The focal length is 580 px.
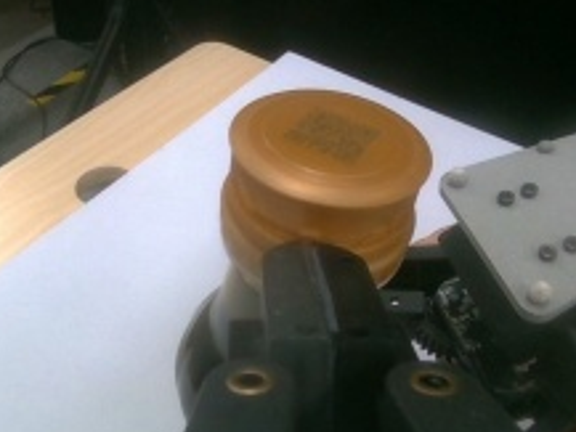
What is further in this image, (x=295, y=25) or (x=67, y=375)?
(x=295, y=25)

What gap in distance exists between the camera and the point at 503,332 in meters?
0.172

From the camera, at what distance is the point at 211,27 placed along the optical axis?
4.306ft

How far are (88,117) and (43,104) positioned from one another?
3.902ft

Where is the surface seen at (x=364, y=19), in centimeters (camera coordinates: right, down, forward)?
(13.1, -33.8, 102.5)

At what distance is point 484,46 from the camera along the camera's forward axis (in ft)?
3.009

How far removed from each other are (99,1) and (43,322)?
134.7 centimetres

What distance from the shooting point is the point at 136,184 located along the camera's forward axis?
44.7 cm

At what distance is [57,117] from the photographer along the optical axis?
155.9 centimetres

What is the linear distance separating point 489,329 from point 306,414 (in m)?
0.113

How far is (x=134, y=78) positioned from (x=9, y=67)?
0.432m

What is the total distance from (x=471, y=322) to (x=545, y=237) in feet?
0.169

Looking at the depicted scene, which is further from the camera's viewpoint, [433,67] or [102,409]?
[433,67]

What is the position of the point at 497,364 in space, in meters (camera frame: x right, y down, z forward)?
(0.068, 0.049, 0.189)

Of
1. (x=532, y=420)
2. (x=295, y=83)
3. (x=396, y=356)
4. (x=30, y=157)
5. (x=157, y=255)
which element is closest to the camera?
(x=396, y=356)

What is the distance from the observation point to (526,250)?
0.155m

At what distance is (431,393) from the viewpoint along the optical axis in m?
0.070

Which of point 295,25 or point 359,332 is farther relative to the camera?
point 295,25

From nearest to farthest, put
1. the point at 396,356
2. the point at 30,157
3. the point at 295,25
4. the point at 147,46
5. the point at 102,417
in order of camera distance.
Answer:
the point at 396,356 < the point at 102,417 < the point at 30,157 < the point at 295,25 < the point at 147,46

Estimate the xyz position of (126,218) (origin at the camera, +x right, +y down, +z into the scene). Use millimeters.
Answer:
(-120, 2, 420)

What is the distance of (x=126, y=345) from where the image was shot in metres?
0.345

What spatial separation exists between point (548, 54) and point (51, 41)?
4.960ft

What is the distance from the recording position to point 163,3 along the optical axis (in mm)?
1380
